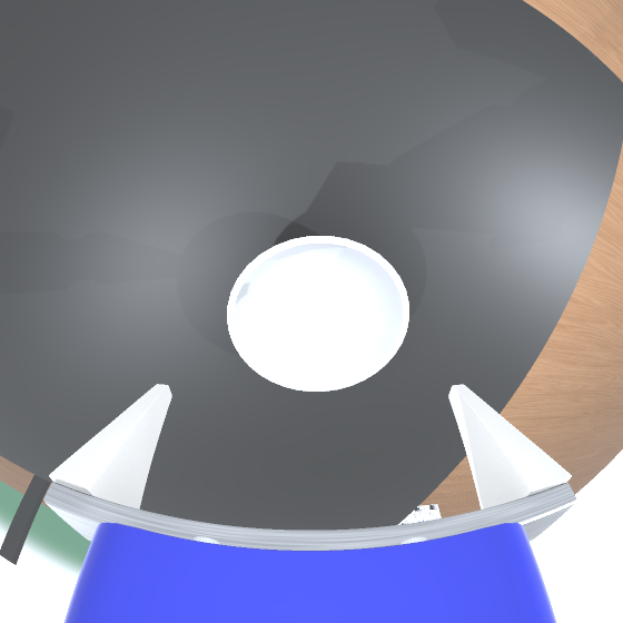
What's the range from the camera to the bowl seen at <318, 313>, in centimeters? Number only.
15.7
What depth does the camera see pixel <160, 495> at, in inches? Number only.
11.1
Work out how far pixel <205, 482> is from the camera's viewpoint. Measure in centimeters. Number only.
25.7
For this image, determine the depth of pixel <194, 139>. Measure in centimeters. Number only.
11.5
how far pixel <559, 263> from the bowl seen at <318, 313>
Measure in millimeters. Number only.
154
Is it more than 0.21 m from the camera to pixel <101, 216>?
No.
